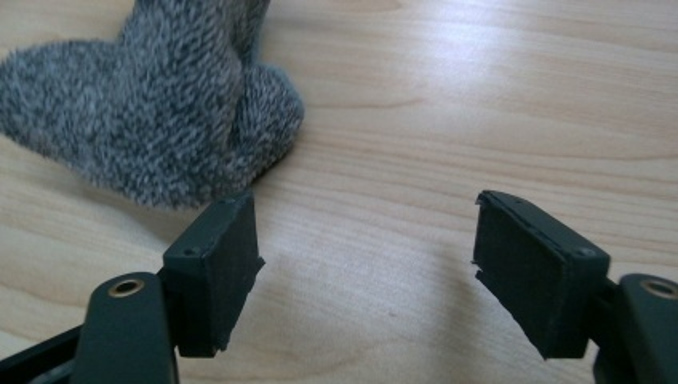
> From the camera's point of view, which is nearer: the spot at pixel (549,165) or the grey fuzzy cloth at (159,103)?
The grey fuzzy cloth at (159,103), I think.
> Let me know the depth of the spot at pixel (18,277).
Approximately 4.7 inches.
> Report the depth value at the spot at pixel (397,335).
4.2 inches, roughly.
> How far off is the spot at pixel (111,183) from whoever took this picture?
About 4.1 inches.
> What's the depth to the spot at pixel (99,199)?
I'd say 5.2 inches.
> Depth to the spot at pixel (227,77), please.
4.1 inches.
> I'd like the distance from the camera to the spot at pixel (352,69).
6.3 inches from the camera.
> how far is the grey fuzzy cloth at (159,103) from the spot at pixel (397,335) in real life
Somewhere around 3.8 inches.
